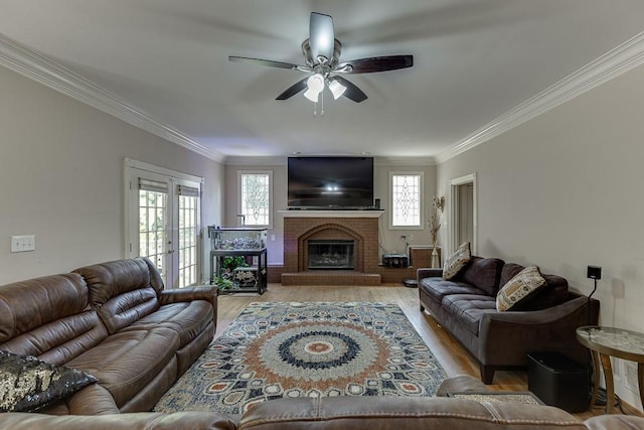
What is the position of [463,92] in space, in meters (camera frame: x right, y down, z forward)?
(1.47, -1.28, 3.04)

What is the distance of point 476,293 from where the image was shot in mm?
3611

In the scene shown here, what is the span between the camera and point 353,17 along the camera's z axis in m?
1.89

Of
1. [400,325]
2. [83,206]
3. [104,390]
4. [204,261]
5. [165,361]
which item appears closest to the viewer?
[104,390]

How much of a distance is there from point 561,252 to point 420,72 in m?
2.27

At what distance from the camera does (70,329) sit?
7.14 feet

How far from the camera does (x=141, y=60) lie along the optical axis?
8.04 feet

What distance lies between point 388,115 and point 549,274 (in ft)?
8.38

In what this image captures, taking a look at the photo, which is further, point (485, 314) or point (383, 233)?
point (383, 233)

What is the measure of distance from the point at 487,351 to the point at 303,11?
299 cm

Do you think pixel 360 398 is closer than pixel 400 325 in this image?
Yes

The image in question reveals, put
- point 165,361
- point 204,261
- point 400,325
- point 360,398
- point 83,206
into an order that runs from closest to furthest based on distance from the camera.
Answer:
point 360,398, point 165,361, point 83,206, point 400,325, point 204,261

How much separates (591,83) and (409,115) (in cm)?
175

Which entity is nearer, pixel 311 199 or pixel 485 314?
pixel 485 314

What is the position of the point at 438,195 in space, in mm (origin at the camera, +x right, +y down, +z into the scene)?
(2623, -431, 6586)

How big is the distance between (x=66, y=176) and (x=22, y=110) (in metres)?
0.63

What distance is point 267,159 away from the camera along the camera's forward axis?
6.66 metres

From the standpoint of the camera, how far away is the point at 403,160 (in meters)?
6.73

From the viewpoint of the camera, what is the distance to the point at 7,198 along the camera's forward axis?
7.38 ft

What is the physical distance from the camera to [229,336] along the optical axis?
348 cm

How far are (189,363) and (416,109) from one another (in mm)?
3666

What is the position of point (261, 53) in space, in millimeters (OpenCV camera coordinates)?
(-495, -1309, 2373)

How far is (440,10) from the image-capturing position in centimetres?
181
